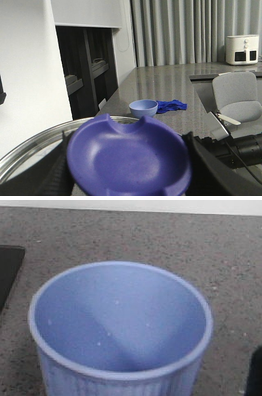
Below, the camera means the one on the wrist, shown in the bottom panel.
<question>Find the distance between the spot at <151, 343> and the spot at <111, 378>.
1. 2.3 centimeters
2. 7.9 centimeters
3. 4.3 centimeters
4. 14.5 centimeters</question>
<answer>2</answer>
<question>Less than 24 centimeters from the camera: is that where the spot at <174, 253> is?
1. No
2. Yes</question>
<answer>1</answer>
<question>State how much farther from the camera the spot at <83, 226> is than the spot at <151, 343>.
1. 14.5 centimeters
2. 23.8 centimeters</question>
<answer>2</answer>
<question>Between the spot at <111, 378> and the spot at <97, 306>, which is at greater depth?
1. the spot at <111, 378>
2. the spot at <97, 306></question>
<answer>2</answer>
<question>Estimate the real-world distance between the spot at <97, 306> and the spot at <104, 337>.
1. 3.6 centimeters
2. 6.0 centimeters
3. 2.1 centimeters</question>
<answer>3</answer>
<question>Tell me the distance from the viewpoint to the spot at <100, 275>.
1. 23.9 centimeters
2. 11.7 centimeters</question>
<answer>1</answer>
